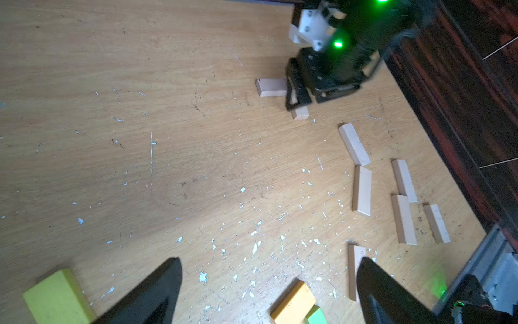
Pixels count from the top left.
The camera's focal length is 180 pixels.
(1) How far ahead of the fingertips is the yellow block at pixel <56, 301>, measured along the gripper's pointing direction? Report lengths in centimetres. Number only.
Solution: 3.6
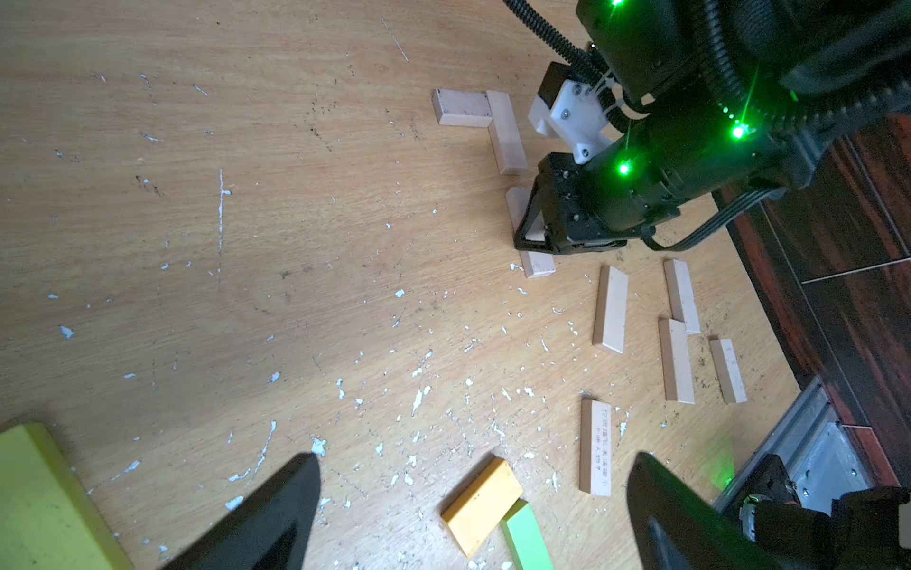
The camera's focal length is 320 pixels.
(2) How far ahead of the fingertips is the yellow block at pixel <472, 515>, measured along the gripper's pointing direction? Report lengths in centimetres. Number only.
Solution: 7.5
